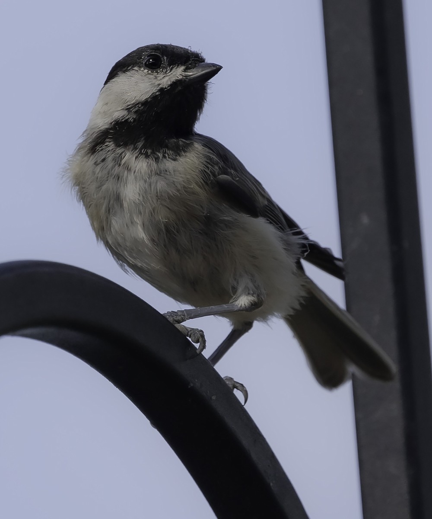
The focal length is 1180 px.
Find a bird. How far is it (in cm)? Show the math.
Position in the image: (204, 217)
Opposite edges: (100, 90), (344, 381)
Size in pixels = sqrt((344 - 100)**2 + (381 - 90)**2) = 380 px
Physical size ~ 10.3 cm
Distance = focal length * physical size / size in pixels = 1180 * 10.3 / 380 = 32.0 cm
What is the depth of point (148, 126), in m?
0.32
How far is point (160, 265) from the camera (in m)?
0.31
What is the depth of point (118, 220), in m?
0.31
